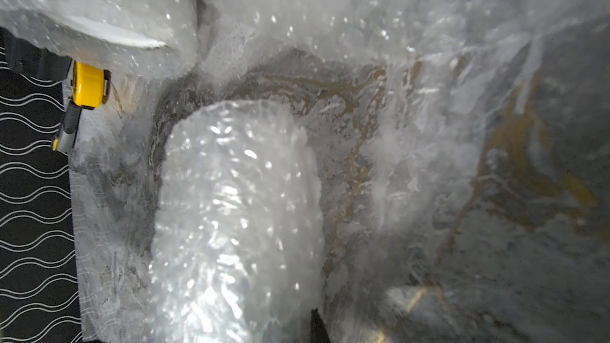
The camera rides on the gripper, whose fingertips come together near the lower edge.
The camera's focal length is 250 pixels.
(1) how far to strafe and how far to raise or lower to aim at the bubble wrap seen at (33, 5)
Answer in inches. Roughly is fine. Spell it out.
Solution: Left by five inches; up by four inches
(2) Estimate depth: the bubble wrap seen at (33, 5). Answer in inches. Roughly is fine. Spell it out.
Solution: Four inches
